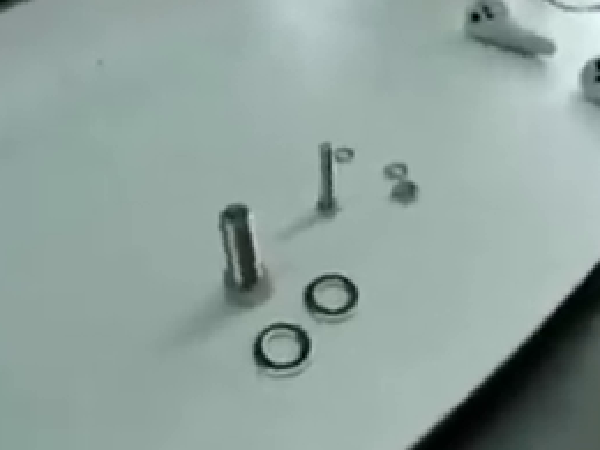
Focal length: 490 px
Give me the range from the camera to the thick threaded stud seen at x=241, y=250.
[A] 28.8 centimeters
[B] 3.2 centimeters
[C] 6.7 centimeters
[D] 13.9 centimeters
=> [A] 28.8 centimeters
Give me the range from the camera to the thinner bolt seen at x=328, y=178.
[A] 22.0 centimeters
[B] 87.7 centimeters
[C] 55.3 centimeters
[D] 34.8 centimeters
=> [D] 34.8 centimeters
Give me the range from the camera to the white table seen at x=54, y=435.
[A] 25.2 centimeters
[B] 3.0 centimeters
[C] 12.3 centimeters
[D] 6.0 centimeters
=> [A] 25.2 centimeters
Give me the range from the camera to point x=12, y=171.
[A] 44.2 centimeters
[B] 74.3 centimeters
[C] 26.3 centimeters
=> [A] 44.2 centimeters
Give me the range from the camera to point x=132, y=151.
[A] 81.3 centimeters
[B] 44.5 centimeters
=> [B] 44.5 centimeters
Give me the range from the camera to point x=192, y=100.
[A] 50.2 centimeters
[B] 25.4 centimeters
=> [A] 50.2 centimeters
What's the distance from my viewpoint to point x=137, y=15?
[A] 305.5 centimeters
[B] 73.0 centimeters
[C] 149.4 centimeters
=> [B] 73.0 centimeters
